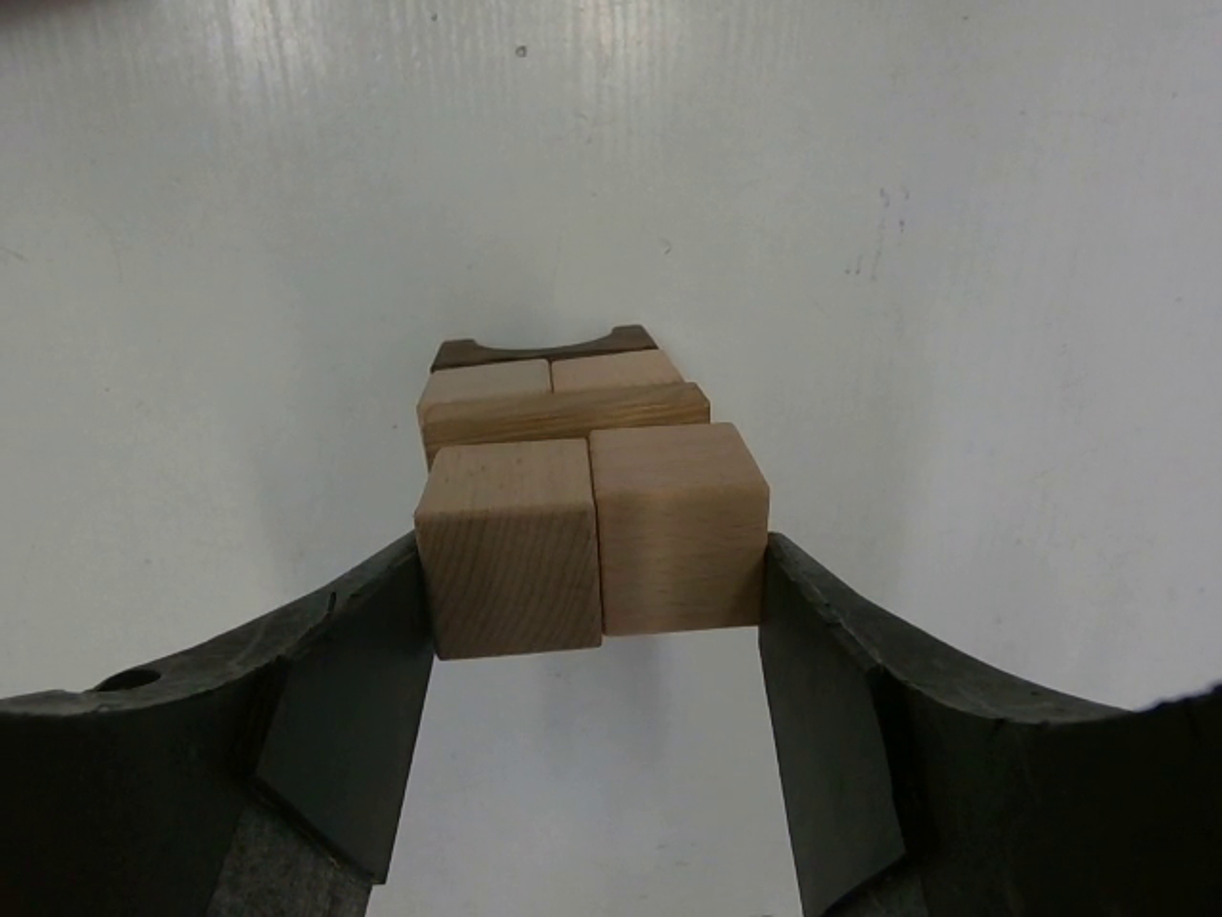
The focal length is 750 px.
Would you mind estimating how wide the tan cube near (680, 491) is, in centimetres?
2.9 cm
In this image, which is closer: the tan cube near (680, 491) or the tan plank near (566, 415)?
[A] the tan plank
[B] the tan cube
[B]
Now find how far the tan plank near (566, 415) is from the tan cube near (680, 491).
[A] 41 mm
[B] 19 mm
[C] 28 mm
[A]
